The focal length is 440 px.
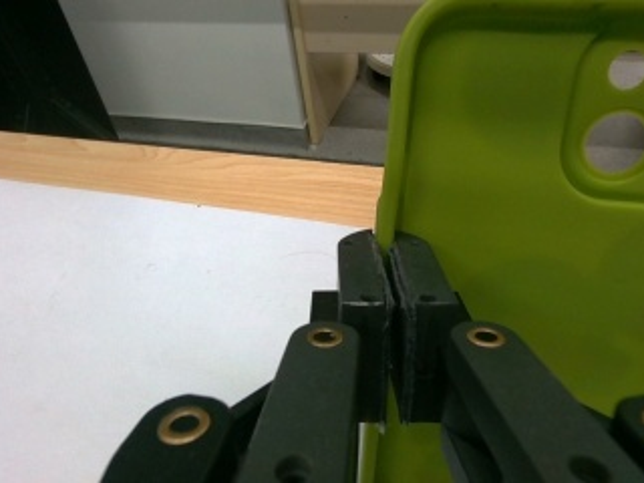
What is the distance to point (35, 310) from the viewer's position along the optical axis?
0.264 metres

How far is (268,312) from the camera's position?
0.790 ft

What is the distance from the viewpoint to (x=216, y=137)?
1.614 meters

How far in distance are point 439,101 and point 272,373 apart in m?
0.162

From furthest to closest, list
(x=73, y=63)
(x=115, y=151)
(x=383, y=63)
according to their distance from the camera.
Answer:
(x=383, y=63) > (x=73, y=63) > (x=115, y=151)

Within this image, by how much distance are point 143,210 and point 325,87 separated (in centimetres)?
131.8

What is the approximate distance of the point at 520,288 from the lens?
107 millimetres

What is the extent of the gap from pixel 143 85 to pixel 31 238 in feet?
4.641

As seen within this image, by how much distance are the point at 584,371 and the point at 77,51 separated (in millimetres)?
1485

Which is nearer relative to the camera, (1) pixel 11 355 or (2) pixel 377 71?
(1) pixel 11 355

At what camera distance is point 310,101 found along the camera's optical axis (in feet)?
4.673

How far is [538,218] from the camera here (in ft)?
0.323

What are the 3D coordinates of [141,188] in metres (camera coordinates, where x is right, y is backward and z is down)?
(-0.154, -0.382, -0.046)

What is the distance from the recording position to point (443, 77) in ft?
0.297

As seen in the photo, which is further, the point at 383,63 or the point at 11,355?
the point at 383,63

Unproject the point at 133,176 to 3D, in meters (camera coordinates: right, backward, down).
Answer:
(-0.167, -0.398, -0.058)

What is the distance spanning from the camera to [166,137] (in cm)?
168.0

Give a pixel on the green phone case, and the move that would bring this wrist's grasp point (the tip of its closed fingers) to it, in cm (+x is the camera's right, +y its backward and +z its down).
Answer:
(562, 250), offset (4.3, 1.0, -0.4)
